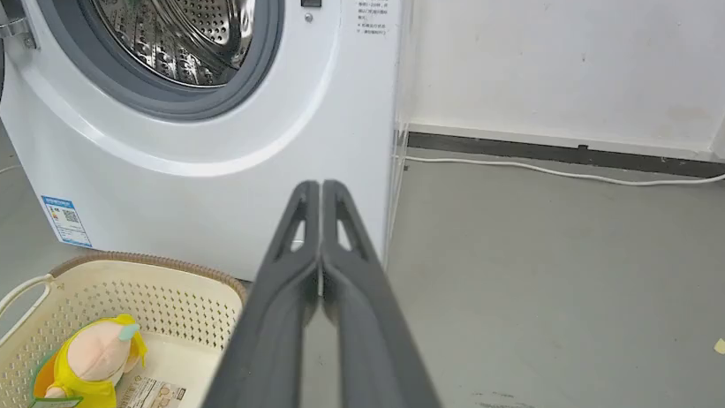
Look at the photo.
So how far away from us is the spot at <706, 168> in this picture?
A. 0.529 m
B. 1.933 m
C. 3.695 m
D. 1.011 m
D.
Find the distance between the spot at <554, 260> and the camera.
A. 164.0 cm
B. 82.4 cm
B.
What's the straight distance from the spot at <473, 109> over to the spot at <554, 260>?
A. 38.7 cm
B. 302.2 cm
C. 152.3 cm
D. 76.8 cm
A.
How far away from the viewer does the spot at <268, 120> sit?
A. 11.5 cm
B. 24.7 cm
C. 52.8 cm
C.
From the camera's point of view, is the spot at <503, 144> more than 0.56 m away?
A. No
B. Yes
B.
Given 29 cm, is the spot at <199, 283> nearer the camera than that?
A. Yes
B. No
B.
